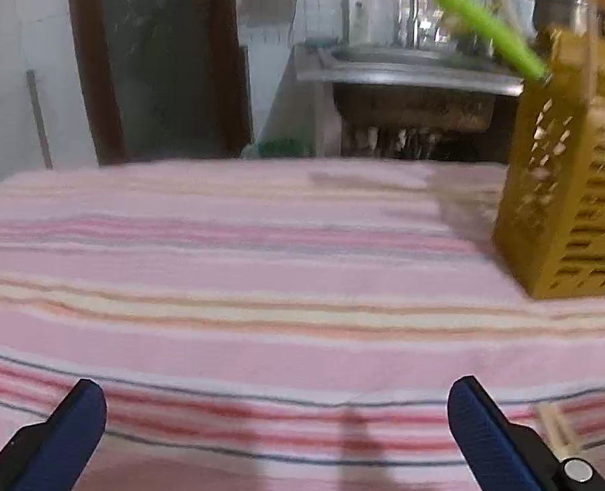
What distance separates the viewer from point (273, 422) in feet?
0.556

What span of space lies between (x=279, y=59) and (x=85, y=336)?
4.467 feet

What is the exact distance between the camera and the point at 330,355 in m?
0.201

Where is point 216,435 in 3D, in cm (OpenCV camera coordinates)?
(-3.6, 8.1, 16.2)

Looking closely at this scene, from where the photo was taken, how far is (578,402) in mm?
168

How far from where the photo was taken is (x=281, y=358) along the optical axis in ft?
0.655

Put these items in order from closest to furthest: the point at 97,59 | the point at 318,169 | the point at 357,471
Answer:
the point at 357,471 → the point at 318,169 → the point at 97,59

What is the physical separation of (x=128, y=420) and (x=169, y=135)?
1.539m

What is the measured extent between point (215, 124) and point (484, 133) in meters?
0.958

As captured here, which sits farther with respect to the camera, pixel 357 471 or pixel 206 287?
pixel 206 287

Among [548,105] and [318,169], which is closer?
[548,105]

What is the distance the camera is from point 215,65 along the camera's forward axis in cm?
139.0

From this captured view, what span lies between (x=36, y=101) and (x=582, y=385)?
183.3cm

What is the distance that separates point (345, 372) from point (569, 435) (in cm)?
11.7

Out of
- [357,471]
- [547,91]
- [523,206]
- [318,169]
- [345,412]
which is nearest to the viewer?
[357,471]

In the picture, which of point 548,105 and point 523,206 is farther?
point 523,206

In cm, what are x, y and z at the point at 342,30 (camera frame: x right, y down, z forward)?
(14.7, -74.3, 130.7)

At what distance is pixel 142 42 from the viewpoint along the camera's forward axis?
4.374 feet

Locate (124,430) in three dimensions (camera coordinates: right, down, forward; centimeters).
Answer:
(-7.8, 8.1, 15.9)

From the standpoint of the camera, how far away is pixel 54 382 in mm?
177

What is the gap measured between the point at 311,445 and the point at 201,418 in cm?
5.0

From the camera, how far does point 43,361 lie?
0.613 feet

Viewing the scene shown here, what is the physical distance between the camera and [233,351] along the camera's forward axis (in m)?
0.202
